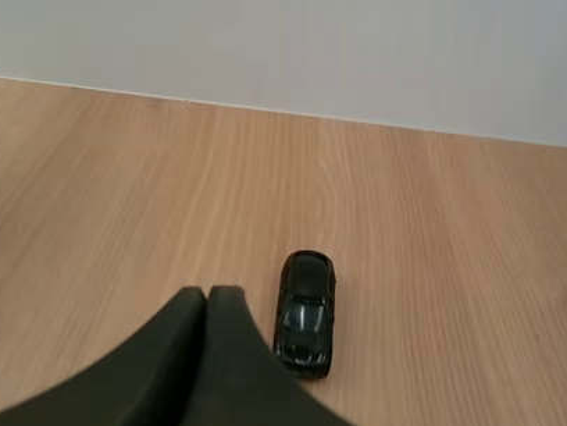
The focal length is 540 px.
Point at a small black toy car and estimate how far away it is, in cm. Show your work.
Pixel: (306, 312)
Endpoints: (277, 313), (334, 316)
Size in pixels = √((334 - 277)² + (316 - 313)²) = 57 px
Real size ≈ 2.7 cm
Depth = focal length · real size / size in pixels = 540 · 2.7 / 57 = 25.6 cm
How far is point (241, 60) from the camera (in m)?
0.413
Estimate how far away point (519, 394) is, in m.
0.249
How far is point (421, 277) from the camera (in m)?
0.304
